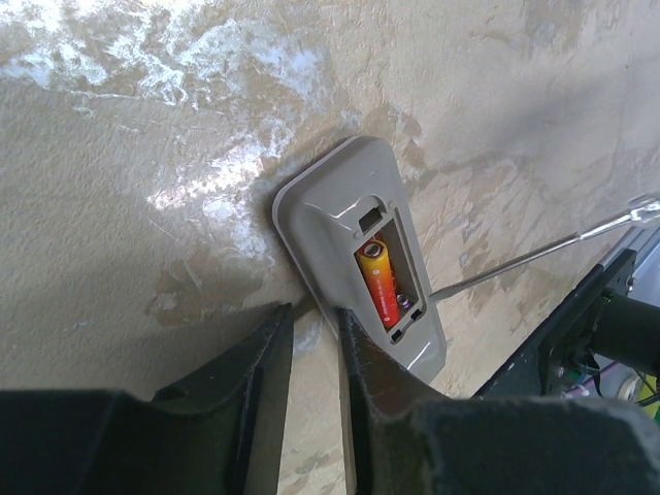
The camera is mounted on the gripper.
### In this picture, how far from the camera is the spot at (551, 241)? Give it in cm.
~30.4 centimeters

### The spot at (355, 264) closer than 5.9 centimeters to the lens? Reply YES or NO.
NO

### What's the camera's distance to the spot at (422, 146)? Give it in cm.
~17.5 centimeters

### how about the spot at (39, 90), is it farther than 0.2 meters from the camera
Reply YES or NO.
NO

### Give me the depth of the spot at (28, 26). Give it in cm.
~8.3 centimeters

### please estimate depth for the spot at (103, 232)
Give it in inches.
~4.1 inches

